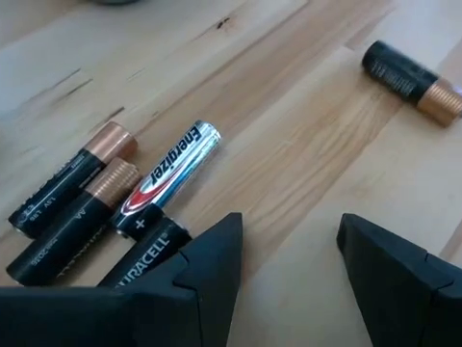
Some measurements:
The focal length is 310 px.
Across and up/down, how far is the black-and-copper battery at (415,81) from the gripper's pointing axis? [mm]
It's 52 millimeters right and 48 millimeters up in the gripper's frame.

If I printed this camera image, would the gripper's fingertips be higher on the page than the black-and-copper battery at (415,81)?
No.

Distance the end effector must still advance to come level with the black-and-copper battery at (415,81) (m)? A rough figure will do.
Something like 0.04 meters.

